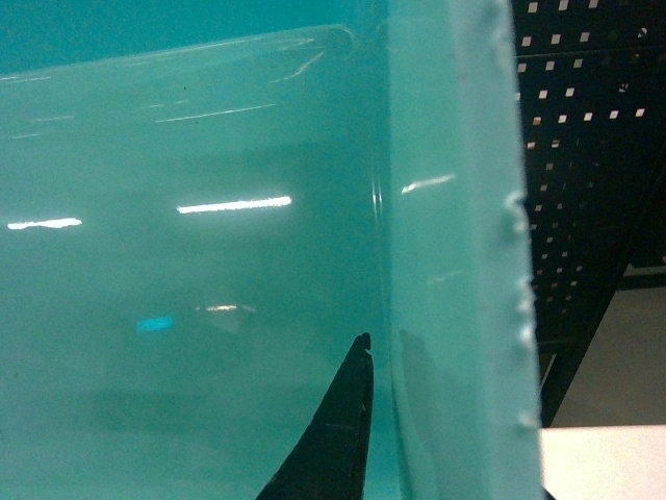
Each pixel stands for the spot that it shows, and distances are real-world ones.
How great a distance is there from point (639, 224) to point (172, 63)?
851 mm

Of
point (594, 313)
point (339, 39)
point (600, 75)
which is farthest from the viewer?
point (594, 313)

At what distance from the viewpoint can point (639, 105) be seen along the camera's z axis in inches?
20.42

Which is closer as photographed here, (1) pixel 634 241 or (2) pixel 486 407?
(2) pixel 486 407

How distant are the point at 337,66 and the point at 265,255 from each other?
0.232 ft

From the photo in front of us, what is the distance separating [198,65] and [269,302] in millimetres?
89

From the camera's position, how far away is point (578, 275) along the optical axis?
685 millimetres

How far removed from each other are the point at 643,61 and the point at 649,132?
4.03 inches

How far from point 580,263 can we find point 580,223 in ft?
0.218

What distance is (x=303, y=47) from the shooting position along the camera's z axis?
14.2 centimetres

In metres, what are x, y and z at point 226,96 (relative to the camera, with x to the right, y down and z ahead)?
(-0.041, -0.058, 0.150)

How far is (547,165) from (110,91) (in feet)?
2.474

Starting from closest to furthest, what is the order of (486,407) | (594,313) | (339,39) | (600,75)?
(486,407), (339,39), (600,75), (594,313)

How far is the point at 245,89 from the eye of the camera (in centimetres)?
14.8

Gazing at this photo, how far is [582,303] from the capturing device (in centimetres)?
69.4

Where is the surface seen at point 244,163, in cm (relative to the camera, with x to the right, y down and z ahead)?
(-3.5, -3.4, 15.1)

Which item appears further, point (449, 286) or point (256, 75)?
point (256, 75)

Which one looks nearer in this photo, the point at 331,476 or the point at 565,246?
the point at 331,476

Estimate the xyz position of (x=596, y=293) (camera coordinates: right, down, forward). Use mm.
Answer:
(425, 60, 683)

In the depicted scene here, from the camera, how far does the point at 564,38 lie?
1.484 feet

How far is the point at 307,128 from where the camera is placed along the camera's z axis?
14.6 cm

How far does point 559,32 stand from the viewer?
44.8 cm

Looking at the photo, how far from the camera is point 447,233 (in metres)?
0.060
